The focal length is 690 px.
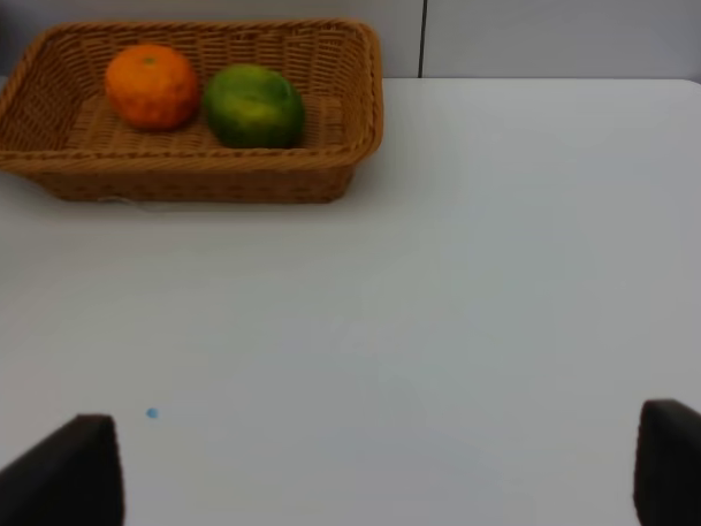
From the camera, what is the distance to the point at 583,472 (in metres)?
0.392

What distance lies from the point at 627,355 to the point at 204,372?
270 mm

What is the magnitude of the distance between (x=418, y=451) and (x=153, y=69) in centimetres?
35.8

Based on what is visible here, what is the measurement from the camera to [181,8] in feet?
1.998

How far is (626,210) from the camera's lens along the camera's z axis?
533 mm

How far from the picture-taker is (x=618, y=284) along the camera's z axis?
48.3 cm

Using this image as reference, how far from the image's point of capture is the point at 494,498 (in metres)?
0.383

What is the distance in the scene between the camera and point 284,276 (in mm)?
495

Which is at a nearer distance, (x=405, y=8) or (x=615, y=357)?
(x=615, y=357)

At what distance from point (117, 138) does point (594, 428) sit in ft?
1.410

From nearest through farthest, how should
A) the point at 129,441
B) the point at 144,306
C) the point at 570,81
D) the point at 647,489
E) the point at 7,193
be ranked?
the point at 647,489 → the point at 129,441 → the point at 144,306 → the point at 7,193 → the point at 570,81

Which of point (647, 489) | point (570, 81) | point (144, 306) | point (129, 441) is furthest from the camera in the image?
point (570, 81)

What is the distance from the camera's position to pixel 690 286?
481 millimetres

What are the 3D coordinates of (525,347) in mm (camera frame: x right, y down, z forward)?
(113, 54, 450)

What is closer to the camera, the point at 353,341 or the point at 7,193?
the point at 353,341

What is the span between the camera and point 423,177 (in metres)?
0.565

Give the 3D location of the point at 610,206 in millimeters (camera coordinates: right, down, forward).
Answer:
(200, -43, 536)

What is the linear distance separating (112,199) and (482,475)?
348mm

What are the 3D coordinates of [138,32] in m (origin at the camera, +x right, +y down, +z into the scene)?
(-0.180, -0.196, 0.597)

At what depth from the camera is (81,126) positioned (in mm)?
599

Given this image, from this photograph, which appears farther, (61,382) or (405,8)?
(405,8)

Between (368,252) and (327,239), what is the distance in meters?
0.034

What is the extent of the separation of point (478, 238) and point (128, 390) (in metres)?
0.266
